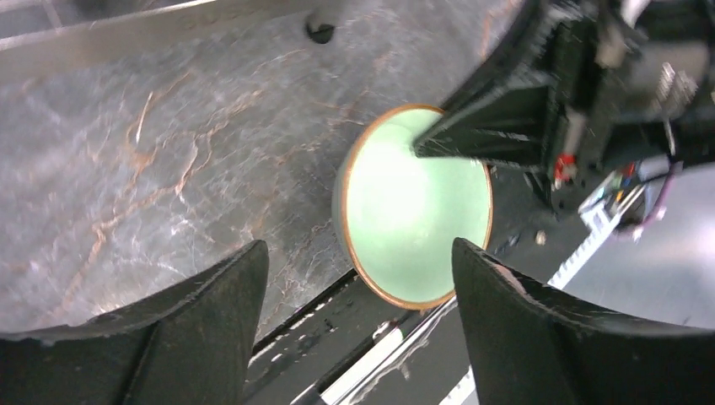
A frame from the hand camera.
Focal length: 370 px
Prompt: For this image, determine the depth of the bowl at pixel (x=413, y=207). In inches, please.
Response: 10.1 in

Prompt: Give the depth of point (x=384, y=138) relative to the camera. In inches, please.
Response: 9.1 in

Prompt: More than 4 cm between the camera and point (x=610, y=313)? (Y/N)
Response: Y

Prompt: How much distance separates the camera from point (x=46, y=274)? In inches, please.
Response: 7.8 in

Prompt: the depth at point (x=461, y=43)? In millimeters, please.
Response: 336 mm

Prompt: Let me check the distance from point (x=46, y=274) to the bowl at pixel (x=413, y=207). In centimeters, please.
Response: 22.0 cm

